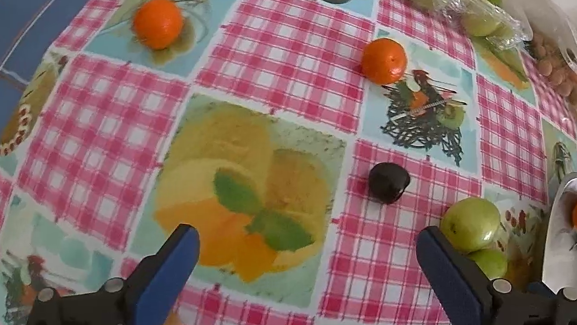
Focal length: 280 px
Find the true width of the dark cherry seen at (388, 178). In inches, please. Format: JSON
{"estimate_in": 1.0}
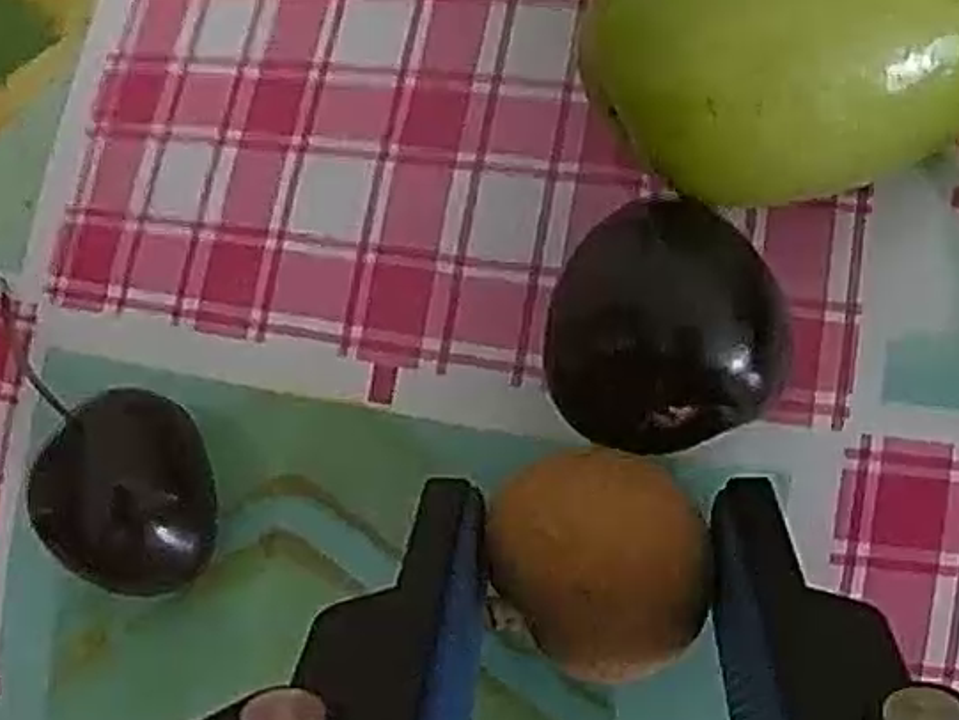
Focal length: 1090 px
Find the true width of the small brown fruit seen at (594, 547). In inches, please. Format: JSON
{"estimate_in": 0.9}
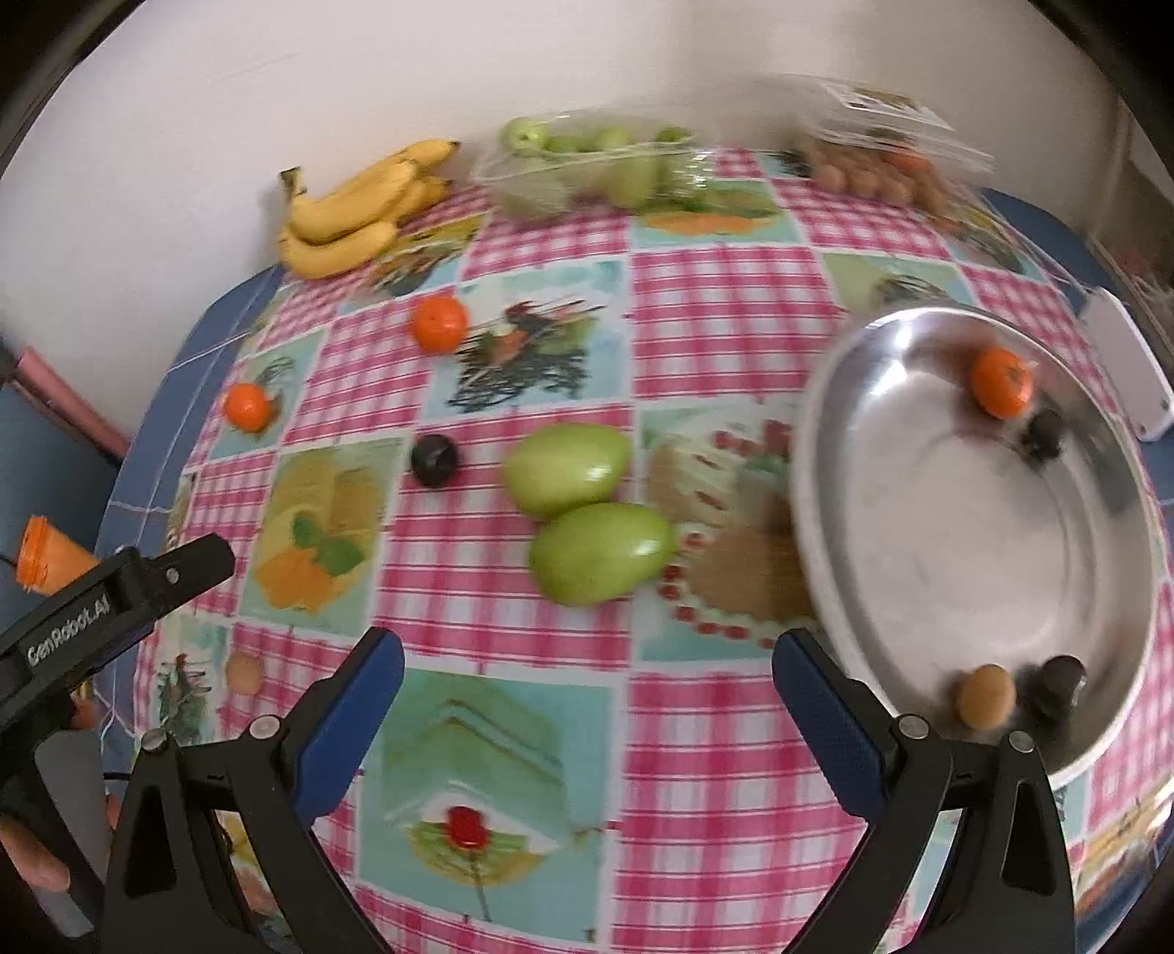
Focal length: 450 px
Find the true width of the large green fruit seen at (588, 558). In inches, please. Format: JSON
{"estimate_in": 1.4}
